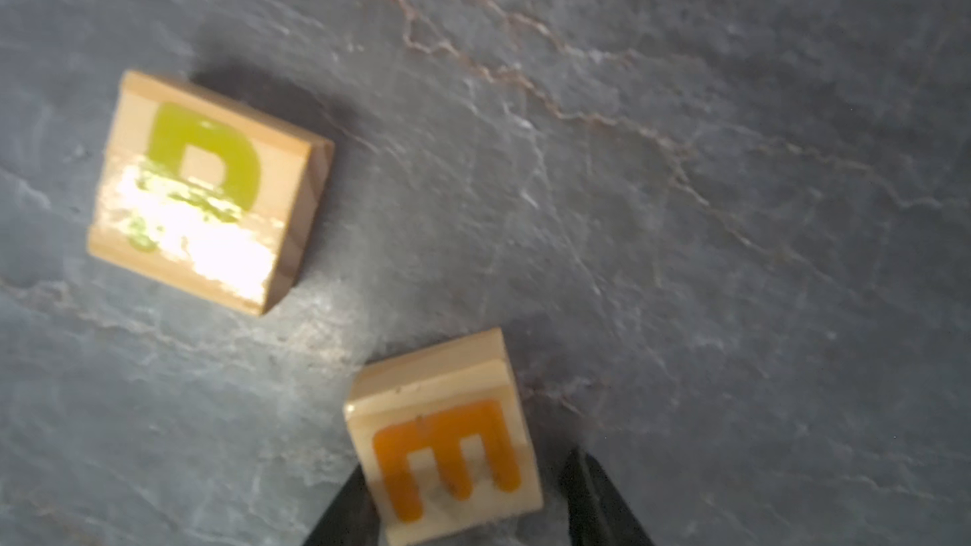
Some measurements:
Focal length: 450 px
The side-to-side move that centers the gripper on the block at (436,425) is 0.007 m left.
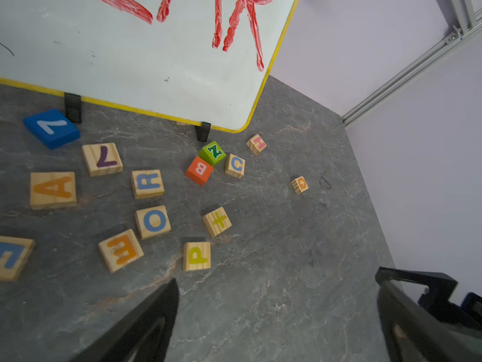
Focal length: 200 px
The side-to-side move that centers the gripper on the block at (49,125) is 0.231 m left.
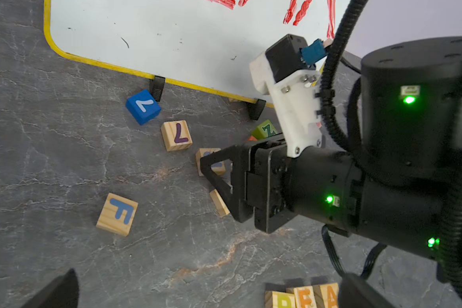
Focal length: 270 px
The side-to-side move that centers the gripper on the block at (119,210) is 0.078 m left.
